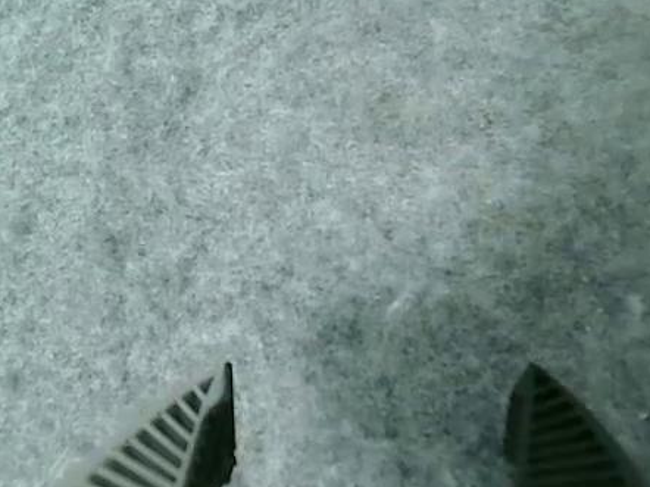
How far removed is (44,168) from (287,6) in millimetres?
82

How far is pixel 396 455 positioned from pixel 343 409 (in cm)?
1.6

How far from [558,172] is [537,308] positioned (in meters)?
0.032

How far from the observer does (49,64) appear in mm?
196

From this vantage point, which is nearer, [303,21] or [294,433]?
[294,433]

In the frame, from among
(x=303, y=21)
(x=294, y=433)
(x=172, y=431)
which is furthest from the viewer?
(x=303, y=21)

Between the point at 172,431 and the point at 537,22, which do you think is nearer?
the point at 172,431

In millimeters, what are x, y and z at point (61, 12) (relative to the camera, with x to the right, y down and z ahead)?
(-79, -69, 199)

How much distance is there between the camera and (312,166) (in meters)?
0.170

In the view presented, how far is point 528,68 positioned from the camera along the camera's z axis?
16.5 cm

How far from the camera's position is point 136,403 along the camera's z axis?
16.5cm

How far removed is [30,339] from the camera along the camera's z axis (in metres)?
0.175

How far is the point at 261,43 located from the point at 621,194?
0.099 metres

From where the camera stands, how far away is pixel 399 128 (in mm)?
168

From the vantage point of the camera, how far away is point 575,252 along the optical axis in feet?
0.497

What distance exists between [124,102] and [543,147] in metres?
0.113

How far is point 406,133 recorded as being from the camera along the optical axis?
0.548 ft

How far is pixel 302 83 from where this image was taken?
0.176 meters

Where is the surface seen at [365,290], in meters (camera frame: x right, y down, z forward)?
(0.010, 0.011, 0.159)

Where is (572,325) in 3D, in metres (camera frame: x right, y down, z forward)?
(0.054, 0.018, 0.148)

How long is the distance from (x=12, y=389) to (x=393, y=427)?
101 millimetres

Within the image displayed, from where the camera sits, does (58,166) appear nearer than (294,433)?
No

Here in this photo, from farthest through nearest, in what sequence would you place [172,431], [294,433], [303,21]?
1. [303,21]
2. [294,433]
3. [172,431]
